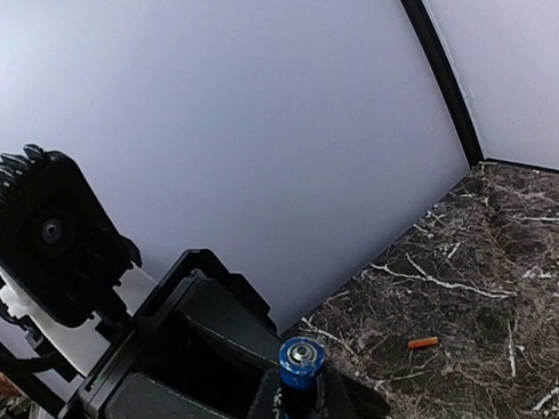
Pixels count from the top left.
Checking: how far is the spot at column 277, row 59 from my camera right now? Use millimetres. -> Around 629mm.
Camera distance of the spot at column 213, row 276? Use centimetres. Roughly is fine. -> It's about 17cm away.
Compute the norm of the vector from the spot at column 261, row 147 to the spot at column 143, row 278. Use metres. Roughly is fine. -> Around 0.51m, point to point.
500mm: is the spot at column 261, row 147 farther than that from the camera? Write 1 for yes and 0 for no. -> 1
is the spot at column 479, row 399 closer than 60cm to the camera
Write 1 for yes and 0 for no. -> 1
